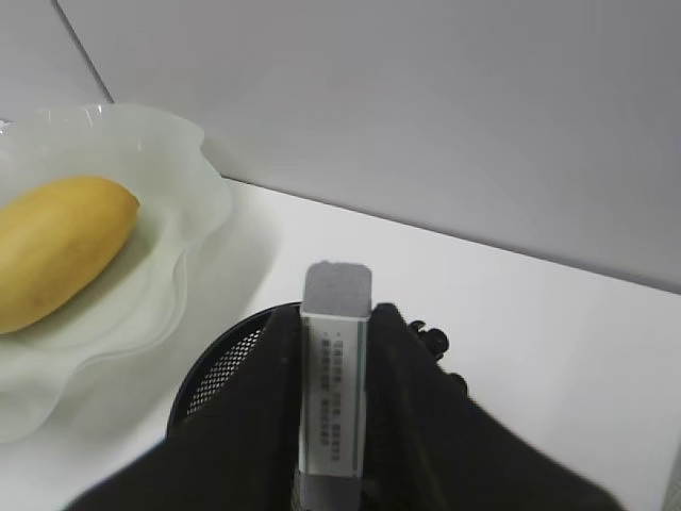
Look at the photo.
Which of the eraser located at 337,389 and the surface at 241,196 is at the greater distance from the camera?
1: the eraser located at 337,389 2: the surface at 241,196
=> 2
In three-dimensional space, how far apart are the eraser located at 337,389 and the surface at 101,250?
1: 235 mm 2: 80 mm 3: 404 mm 4: 137 mm
=> 1
The surface at 172,329 to the surface at 241,196, how far?
1: 72 mm 2: 111 mm
=> 2
Please estimate how far the surface at 144,305 lies from the surface at 318,397.
1: 1458 mm 2: 418 mm 3: 224 mm 4: 780 mm
=> 3
